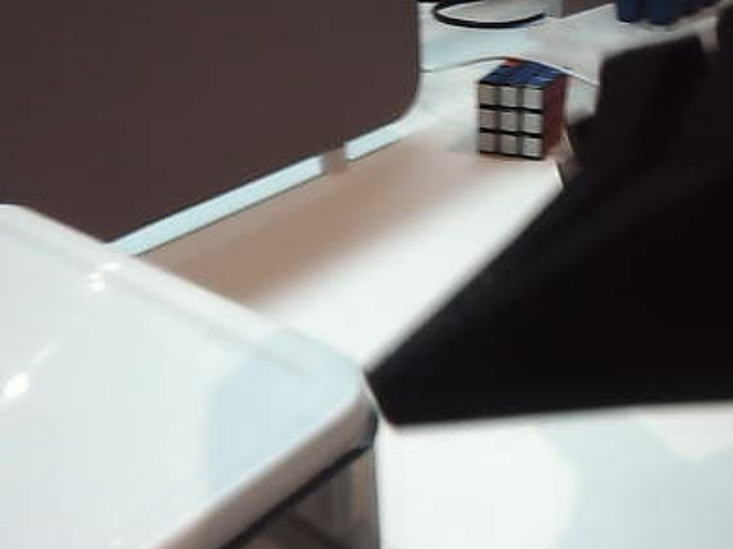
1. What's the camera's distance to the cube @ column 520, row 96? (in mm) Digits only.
684
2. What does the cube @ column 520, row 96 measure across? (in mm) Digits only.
69
